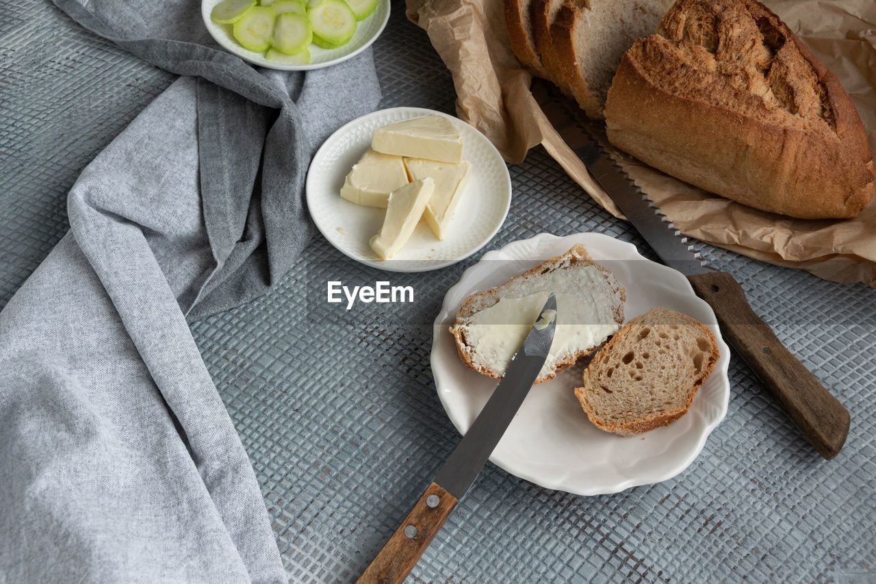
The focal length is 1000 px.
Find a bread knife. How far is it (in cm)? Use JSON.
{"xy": [725, 302], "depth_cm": 67.6}
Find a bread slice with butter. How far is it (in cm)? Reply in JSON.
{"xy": [520, 311], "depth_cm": 63.8}
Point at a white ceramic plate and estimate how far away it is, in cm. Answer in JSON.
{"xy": [556, 404], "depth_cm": 63.5}
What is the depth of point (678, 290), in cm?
66.9
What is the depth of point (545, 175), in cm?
76.7
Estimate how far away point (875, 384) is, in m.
0.668
